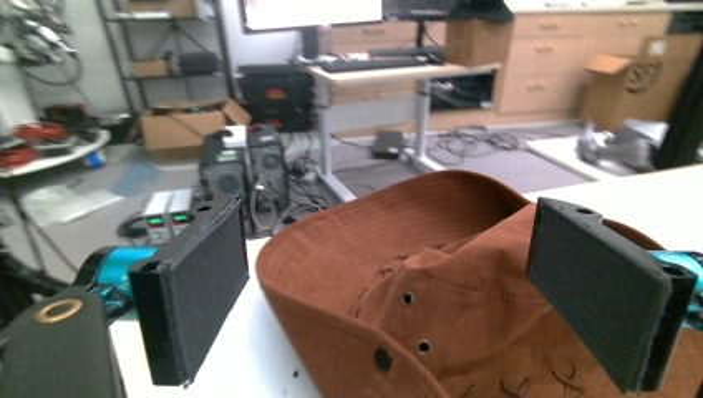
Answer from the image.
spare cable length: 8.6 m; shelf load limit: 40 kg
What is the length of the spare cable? The spare cable is 8.6 m long.
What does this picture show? A brown hat with stitching and metal eyelets lies on a white surface between two black gripper fingers, with a cluttered room of boxes, cables, a desk and drawers behind it.
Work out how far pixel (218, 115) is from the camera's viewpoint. Roughly 2.27m.
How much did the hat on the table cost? The photo doesn't show a price, so I can't tell how much the hat cost.
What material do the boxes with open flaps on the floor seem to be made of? Brown cardboard
